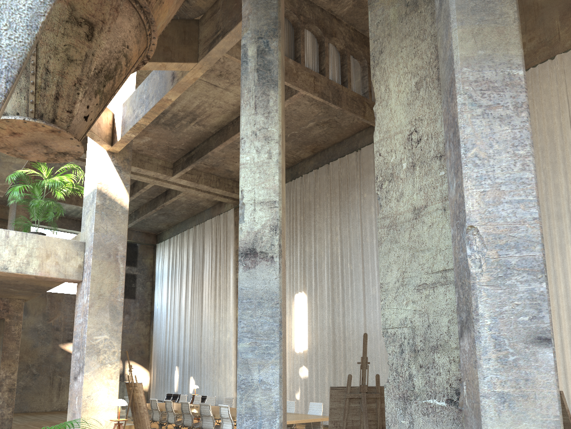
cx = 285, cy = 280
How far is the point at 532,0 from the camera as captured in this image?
1184 cm

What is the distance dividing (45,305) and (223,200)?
409 inches

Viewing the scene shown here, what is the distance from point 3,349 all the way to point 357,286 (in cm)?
1039

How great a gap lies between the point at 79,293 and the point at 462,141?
26.1 feet

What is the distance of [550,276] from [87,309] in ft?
30.9

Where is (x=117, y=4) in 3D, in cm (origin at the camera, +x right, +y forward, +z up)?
(-141, 412, 232)

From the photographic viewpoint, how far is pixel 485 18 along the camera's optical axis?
2.38 m

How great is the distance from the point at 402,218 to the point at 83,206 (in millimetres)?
7387

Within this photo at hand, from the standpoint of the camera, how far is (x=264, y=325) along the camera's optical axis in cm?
353

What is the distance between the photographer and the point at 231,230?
21.0m

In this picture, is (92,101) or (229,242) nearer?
(92,101)

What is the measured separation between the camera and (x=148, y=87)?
7.73 metres

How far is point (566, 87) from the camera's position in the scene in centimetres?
1081

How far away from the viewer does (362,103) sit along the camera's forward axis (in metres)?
14.0

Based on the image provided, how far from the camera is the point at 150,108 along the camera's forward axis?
757 cm

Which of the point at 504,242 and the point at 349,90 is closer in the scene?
the point at 504,242

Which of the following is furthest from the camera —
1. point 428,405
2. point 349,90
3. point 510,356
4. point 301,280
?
point 301,280

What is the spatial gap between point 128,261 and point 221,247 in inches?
296

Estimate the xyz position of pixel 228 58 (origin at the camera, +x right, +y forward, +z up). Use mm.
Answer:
(-1418, 12156, 5510)

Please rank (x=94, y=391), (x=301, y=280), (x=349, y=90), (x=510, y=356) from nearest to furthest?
(x=510, y=356) < (x=94, y=391) < (x=349, y=90) < (x=301, y=280)

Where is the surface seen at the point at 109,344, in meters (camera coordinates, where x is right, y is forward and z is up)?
(-3.04, 8.46, -1.10)

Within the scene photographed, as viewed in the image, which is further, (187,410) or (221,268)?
(221,268)

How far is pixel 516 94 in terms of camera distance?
7.53ft
